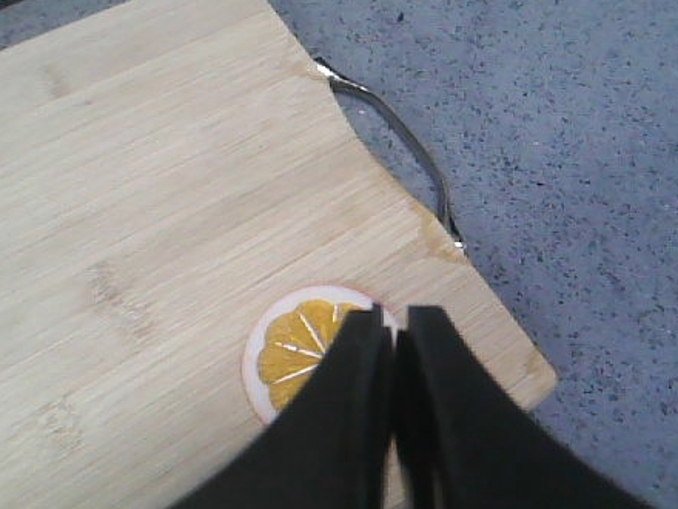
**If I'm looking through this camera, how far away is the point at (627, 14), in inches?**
The camera is 14.3 inches from the point at (627, 14).

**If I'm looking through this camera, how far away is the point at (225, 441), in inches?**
The camera is 10.2 inches from the point at (225, 441).

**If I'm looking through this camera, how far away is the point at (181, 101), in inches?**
The camera is 12.4 inches from the point at (181, 101).

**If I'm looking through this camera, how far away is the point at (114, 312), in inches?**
The camera is 10.9 inches from the point at (114, 312).

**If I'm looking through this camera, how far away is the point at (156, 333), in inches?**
The camera is 10.8 inches from the point at (156, 333).

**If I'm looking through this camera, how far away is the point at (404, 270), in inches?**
The camera is 11.2 inches from the point at (404, 270).

